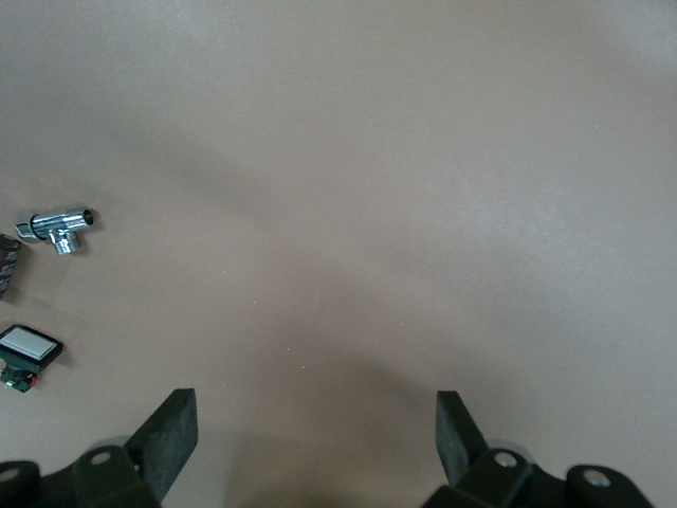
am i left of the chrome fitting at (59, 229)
No

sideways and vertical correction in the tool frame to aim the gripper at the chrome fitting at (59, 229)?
The gripper should go 24 cm to the left and 7 cm up.

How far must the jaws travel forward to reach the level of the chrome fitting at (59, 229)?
The chrome fitting at (59, 229): 20 cm.

